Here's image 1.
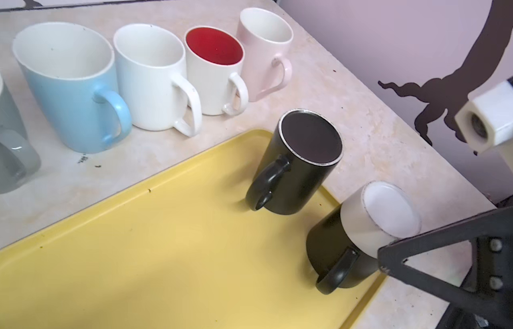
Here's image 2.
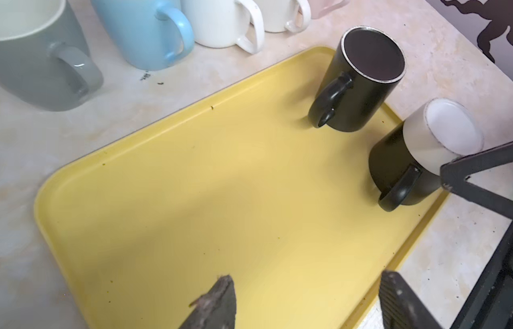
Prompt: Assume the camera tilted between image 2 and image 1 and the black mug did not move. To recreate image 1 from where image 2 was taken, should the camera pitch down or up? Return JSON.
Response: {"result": "up"}

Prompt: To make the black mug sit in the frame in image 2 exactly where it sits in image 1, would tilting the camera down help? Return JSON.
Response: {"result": "no"}

